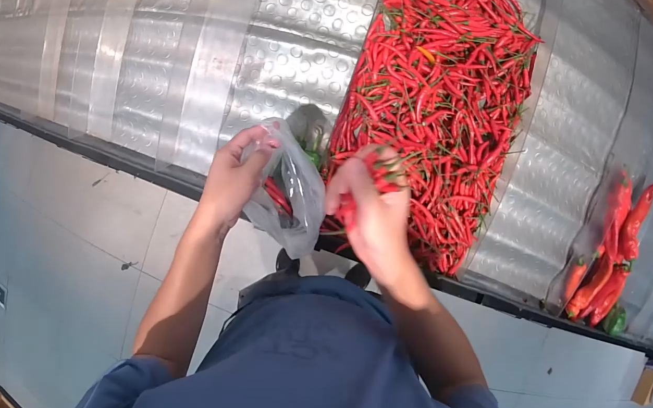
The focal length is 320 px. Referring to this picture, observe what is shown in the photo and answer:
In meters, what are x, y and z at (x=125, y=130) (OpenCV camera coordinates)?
(-0.492, -0.186, 0.666)

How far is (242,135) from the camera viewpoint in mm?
409

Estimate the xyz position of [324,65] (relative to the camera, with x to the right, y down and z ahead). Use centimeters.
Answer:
(0.0, -26.3, 57.1)

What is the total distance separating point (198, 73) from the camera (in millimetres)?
585

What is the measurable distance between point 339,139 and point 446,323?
14.13 inches

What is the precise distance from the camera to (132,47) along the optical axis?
1.943 ft

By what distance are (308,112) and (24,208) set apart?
84.11 inches

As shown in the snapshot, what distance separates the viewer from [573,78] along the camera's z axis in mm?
477

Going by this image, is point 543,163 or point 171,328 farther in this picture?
point 543,163

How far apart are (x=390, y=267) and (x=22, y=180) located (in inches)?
92.05

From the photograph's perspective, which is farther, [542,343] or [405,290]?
[542,343]

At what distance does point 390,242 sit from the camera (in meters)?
0.351

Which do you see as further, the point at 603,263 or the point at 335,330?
the point at 603,263

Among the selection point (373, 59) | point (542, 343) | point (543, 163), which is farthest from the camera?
point (542, 343)

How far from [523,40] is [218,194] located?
1.906 feet

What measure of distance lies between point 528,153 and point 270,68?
21.87 inches

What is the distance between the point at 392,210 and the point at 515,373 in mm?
2167

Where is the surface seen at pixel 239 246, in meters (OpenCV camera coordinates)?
(-0.455, 0.222, 1.637)

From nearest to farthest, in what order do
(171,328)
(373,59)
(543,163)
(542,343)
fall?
(171,328) < (373,59) < (543,163) < (542,343)

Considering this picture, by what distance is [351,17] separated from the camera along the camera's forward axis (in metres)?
0.530

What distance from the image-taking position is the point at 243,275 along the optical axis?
1.542 metres

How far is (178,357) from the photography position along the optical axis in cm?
36.0

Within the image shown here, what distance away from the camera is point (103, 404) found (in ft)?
0.563
